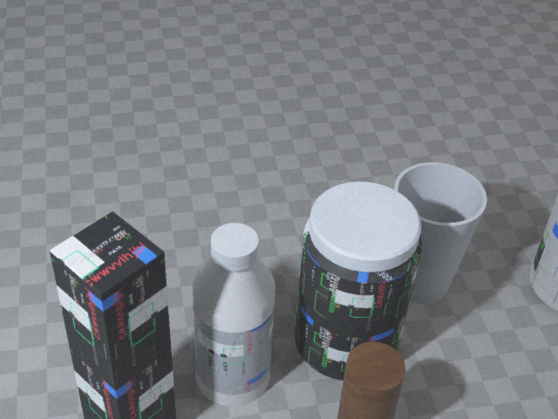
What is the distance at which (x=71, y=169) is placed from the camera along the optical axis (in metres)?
0.800

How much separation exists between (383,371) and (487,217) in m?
0.271

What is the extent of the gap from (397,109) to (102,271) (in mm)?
496

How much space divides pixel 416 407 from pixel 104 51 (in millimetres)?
527

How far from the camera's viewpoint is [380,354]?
1.858ft

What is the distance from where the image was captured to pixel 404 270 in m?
0.569

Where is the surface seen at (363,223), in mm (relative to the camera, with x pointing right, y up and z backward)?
(56, -9, -573)

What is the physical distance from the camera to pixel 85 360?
0.524m

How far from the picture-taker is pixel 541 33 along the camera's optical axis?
1.003 metres

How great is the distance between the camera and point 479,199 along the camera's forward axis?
2.156 ft

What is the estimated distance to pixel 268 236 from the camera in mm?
749

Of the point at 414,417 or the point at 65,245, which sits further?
the point at 414,417

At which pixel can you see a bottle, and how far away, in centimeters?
[233,319], 55.5 centimeters

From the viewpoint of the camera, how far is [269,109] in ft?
2.881

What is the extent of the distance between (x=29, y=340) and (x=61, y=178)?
183 mm

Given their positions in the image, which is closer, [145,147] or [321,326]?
[321,326]

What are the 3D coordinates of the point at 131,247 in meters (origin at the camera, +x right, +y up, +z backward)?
(-0.082, -0.021, -0.476)

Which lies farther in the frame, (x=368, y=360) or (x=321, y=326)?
(x=321, y=326)
